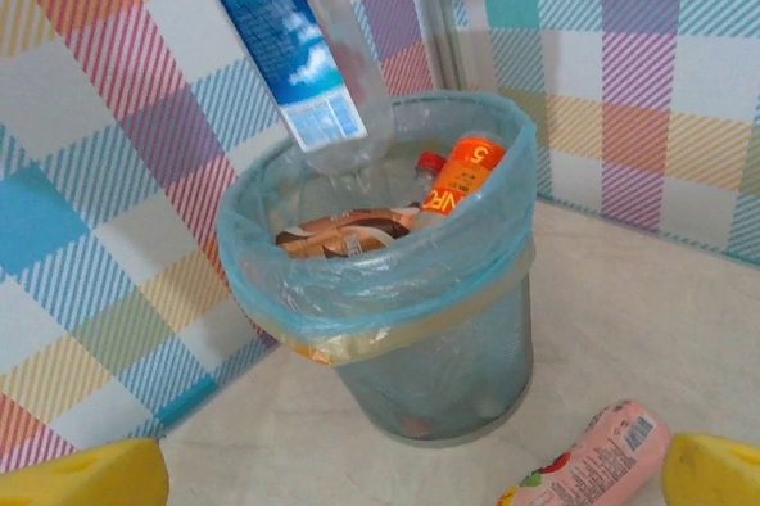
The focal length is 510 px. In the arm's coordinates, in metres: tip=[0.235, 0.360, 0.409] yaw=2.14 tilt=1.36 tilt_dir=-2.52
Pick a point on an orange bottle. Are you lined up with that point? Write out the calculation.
Orange bottle: at (460, 184)
Where the gripper would land if lowered straight down: below the image
Offset right in the image: about 0.014 m
Offset up in the image: about 0.301 m
Image right, in the arm's axes = (cos(yaw), sin(yaw)) = (cos(2.14), sin(2.14)) = (-0.539, 0.842)
Image up, in the arm's axes = (-sin(yaw), cos(yaw)) = (-0.842, -0.539)
Move = offset right * image right + offset up * image up = 0.014 * (-0.539, 0.842) + 0.301 * (-0.842, -0.539) = (-0.261, -0.150) m
Goal = tip + move = (0.235, 0.360) + (-0.261, -0.150) = (-0.026, 0.210) m
Length of the move = sqrt((-0.261)^2 + (-0.150)^2) = 0.301 m
Lined up (within 0.02 m)? 0.301 >= 0.02, so no
